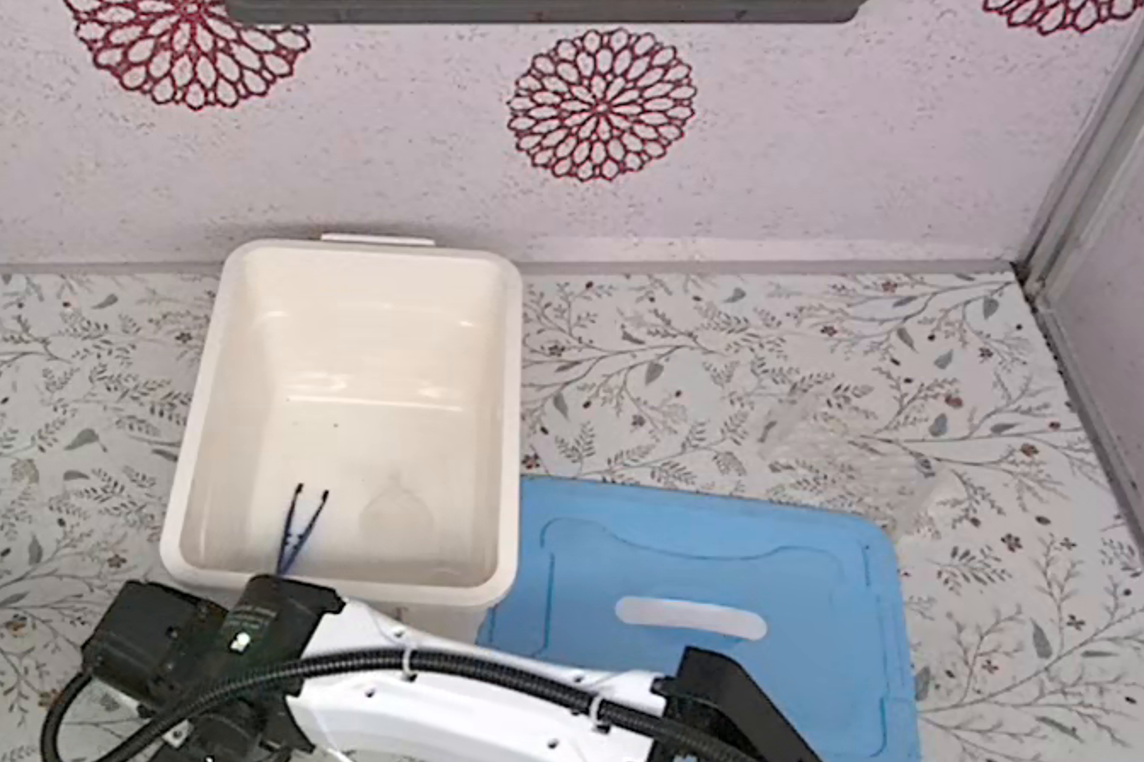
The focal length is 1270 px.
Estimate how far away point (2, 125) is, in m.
1.149
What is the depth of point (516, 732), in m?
0.568
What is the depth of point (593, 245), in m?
1.279
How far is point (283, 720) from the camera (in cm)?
62.8
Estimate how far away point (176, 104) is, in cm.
114.1
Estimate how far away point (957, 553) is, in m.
1.034
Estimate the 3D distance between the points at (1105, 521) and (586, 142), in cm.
55.3
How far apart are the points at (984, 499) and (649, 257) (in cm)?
39.3
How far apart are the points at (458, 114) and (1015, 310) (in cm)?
57.5
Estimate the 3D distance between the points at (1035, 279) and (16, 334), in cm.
100.5
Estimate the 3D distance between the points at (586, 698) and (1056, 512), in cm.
70.4
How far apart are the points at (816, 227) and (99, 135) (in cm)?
70.5
